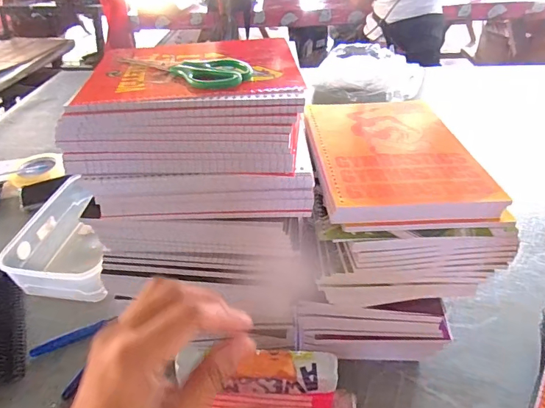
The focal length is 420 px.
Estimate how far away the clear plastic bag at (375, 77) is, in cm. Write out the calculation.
Edges: (313, 75), (424, 71)
True size ≈ 31.9 cm
Apparent size = √((424 - 313)² + (75 - 71)²) = 111 px
Distance = focal length · true size / apparent size = 420 · 31.9 / 111 = 120.7 cm
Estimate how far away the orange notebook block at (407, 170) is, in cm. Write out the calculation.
Edges: (324, 204), (508, 195)
True size ≈ 19.0 cm
Apparent size = √((508 - 324)² + (204 - 195)²) = 184 px
Distance = focal length · true size / apparent size = 420 · 19.0 / 184 = 43.4 cm
